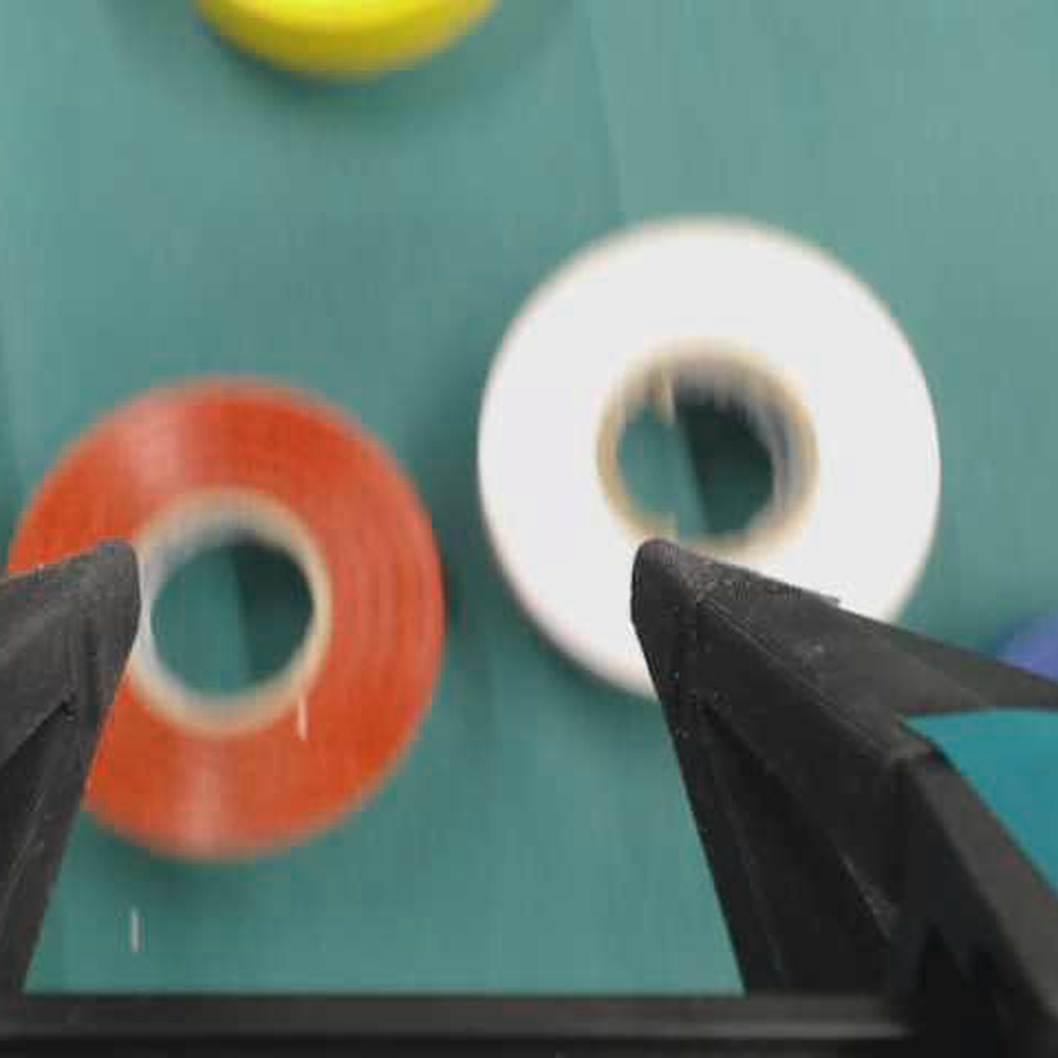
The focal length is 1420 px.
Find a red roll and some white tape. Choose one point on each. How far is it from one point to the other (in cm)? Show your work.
Red roll: pixel (201, 463), depth: about 24.2 cm
White tape: pixel (730, 309), depth: about 24.2 cm
Gap in the image plane: about 9.4 cm
Depth gap = 24.2 - 24.2 = 0.0 cm
Total distance = sqrt(gap in the image plane^2 + depth gap^2) = sqrt(9.4^2 + 0.0^2) = 9.4 cm
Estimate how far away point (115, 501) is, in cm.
24.2
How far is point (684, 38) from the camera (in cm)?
27.3
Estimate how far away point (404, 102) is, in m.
0.27
